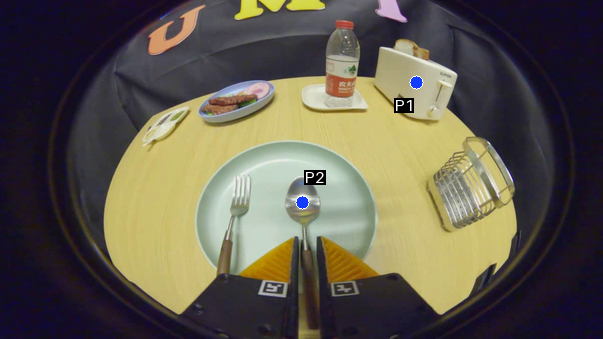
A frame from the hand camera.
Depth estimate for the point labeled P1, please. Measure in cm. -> 21.5
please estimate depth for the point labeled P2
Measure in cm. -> 18.0
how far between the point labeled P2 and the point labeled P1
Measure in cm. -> 33.6
